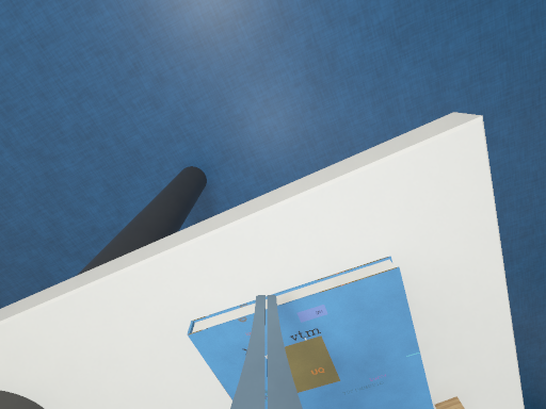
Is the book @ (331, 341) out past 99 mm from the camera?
Yes.
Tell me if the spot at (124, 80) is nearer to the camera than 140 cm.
Yes.
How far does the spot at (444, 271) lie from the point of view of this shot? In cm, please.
Estimated at 19.8 cm.
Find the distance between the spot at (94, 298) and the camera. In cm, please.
About 19.7 cm from the camera.
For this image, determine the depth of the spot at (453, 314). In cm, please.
Looks like 21.4 cm.
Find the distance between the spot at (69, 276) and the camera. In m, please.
About 1.038 m from the camera.
